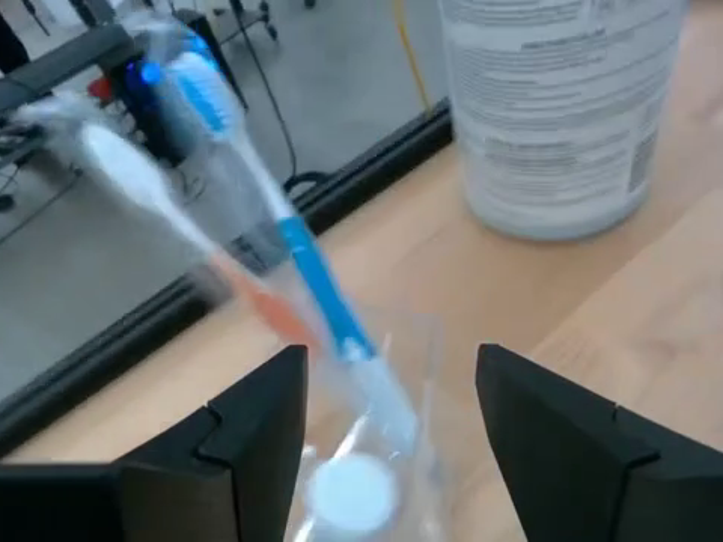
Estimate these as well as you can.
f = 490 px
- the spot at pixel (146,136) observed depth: 2198 millimetres.
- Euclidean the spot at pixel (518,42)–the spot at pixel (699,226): 149 millimetres.
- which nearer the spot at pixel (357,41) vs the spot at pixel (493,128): The spot at pixel (493,128).
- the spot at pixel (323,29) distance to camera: 2804 millimetres.
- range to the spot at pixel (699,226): 264 millimetres.
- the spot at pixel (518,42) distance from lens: 202 millimetres.
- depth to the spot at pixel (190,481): 47 millimetres.
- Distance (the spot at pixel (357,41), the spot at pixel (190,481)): 2811 millimetres.
